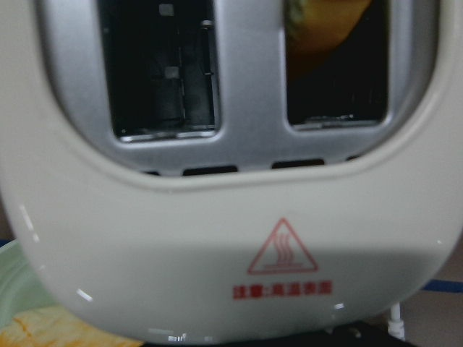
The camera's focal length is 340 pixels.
* **left-right and up-down from the gripper axis to the red heat triangle:** right: 0.1 centimeters, then up: 4.8 centimeters
* **the red heat triangle camera range:** 8.2 centimeters
